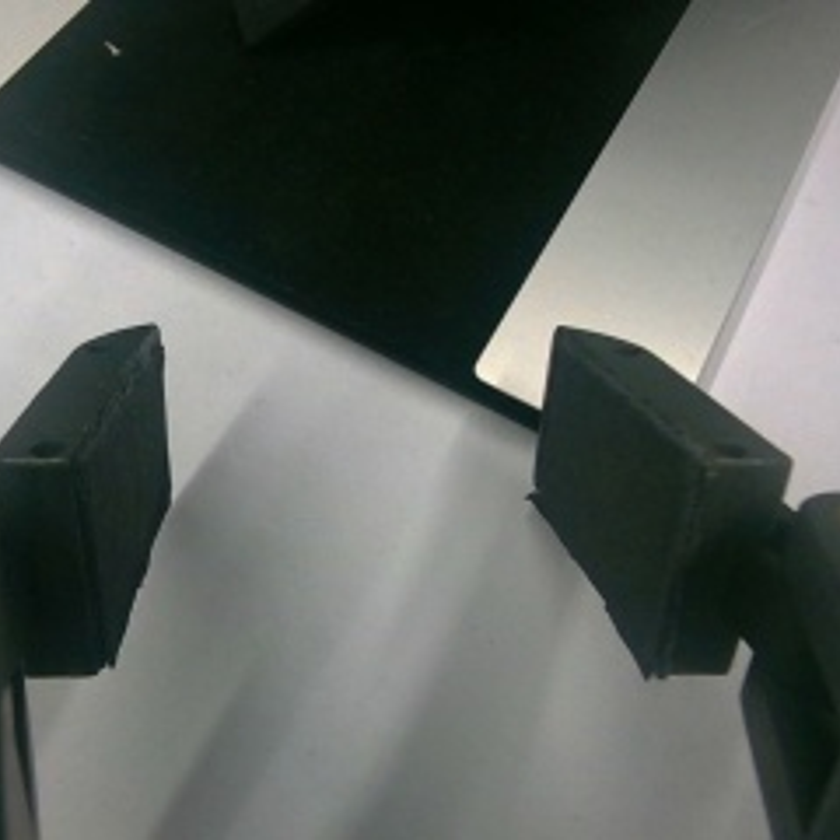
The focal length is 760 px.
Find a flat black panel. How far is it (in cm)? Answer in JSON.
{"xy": [390, 159], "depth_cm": 13.5}
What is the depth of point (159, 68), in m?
0.146
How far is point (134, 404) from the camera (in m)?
0.081
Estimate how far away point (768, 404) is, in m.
0.113
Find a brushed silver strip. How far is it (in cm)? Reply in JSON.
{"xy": [666, 194], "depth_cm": 13.1}
